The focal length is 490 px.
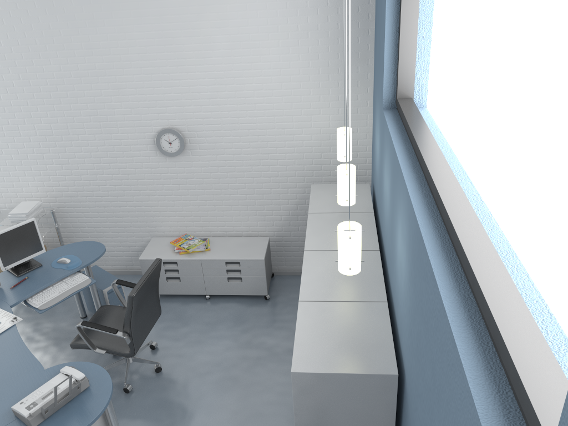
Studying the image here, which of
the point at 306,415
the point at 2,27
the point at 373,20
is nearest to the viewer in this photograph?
the point at 306,415

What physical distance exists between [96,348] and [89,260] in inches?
32.9

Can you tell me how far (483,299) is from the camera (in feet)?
4.51

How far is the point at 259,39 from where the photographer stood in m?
4.18

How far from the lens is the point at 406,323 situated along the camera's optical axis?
7.58 feet

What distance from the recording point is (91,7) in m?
4.19

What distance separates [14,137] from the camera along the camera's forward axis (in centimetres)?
481

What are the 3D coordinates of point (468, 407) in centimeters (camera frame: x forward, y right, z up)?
(121, 45, -48)

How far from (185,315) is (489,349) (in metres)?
3.76

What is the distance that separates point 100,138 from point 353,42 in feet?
8.28

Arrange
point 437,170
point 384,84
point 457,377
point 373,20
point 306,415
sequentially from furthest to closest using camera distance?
point 373,20
point 384,84
point 306,415
point 437,170
point 457,377

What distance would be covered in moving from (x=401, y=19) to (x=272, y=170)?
6.59ft

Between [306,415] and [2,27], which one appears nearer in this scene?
[306,415]

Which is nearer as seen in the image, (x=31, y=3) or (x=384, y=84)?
(x=384, y=84)

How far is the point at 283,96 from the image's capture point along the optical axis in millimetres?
4378

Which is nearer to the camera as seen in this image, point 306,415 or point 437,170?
point 437,170

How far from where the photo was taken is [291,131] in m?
4.52

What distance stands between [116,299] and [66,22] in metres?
2.49

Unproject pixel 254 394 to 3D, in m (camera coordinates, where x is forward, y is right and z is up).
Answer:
(3.79, -0.23, -1.40)

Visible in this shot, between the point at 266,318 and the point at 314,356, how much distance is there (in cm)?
213

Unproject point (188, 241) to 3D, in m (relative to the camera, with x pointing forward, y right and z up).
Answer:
(4.90, -0.95, -0.28)

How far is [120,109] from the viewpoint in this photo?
4581 millimetres

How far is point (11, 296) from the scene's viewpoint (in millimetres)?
3838
